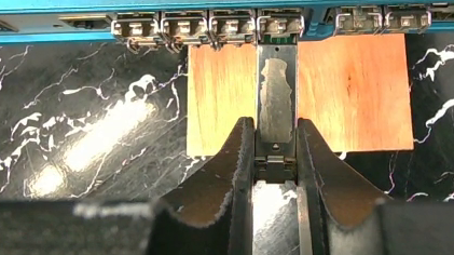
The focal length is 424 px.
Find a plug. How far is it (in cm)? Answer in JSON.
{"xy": [277, 95], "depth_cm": 13.5}
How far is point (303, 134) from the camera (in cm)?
12.5
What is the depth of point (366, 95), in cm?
42.1
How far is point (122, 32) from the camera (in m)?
0.13
